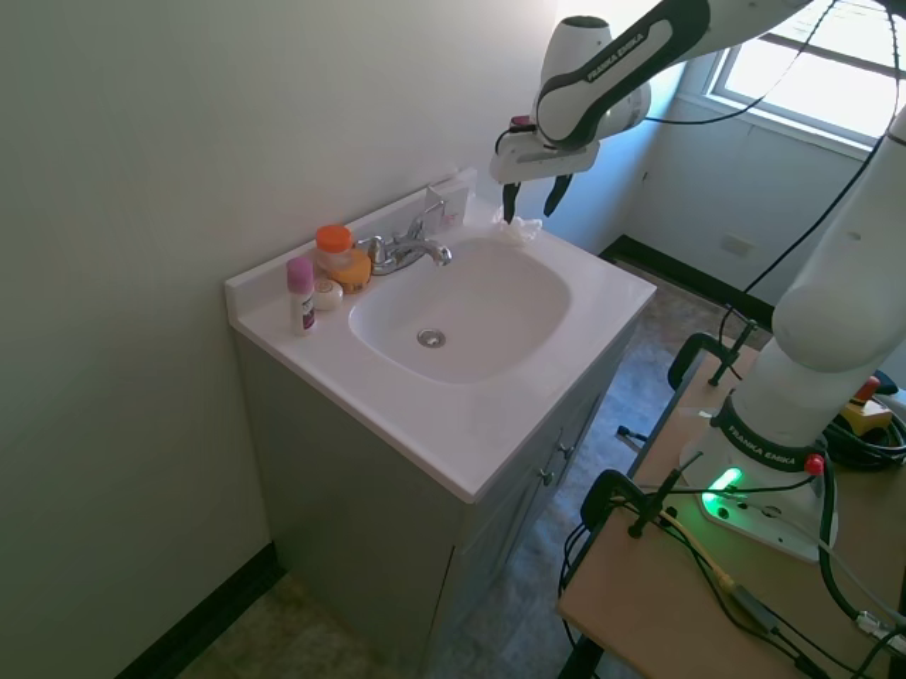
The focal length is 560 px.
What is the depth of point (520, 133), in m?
0.894
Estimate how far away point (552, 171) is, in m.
0.969
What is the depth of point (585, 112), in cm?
71.9
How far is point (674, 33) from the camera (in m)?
0.614
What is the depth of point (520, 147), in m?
0.897
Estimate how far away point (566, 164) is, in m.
0.971
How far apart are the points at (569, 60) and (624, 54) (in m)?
0.159
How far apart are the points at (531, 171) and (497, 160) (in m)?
0.069
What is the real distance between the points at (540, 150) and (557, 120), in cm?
17.6
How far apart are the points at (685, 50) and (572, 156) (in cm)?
34.0
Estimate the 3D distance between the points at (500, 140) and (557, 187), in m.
0.176
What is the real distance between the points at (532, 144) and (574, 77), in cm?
19.2
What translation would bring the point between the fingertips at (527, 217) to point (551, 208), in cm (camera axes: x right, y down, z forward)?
4.5, -1.5, -0.6
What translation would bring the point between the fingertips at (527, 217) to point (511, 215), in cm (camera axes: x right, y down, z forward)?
-3.4, 0.6, -3.8
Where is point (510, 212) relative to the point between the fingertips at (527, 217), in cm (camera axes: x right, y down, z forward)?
-3.7, 0.2, -4.5
